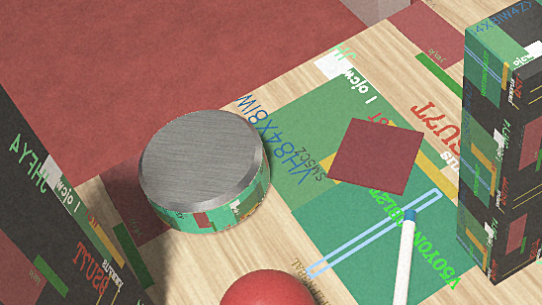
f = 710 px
depth of the tile at (376, 155) - 19.2 inches
camera-to-spot at (472, 37) distance - 11.7 inches
the pen at (403, 278) depth estimate - 16.7 inches
